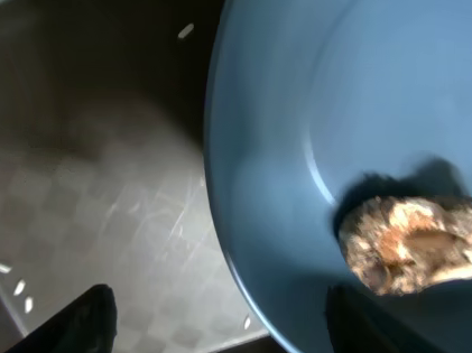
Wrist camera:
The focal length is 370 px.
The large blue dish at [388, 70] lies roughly 10.4 cm from the fingertips.
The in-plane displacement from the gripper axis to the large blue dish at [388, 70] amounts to 6.3 cm to the right and 4.7 cm up.
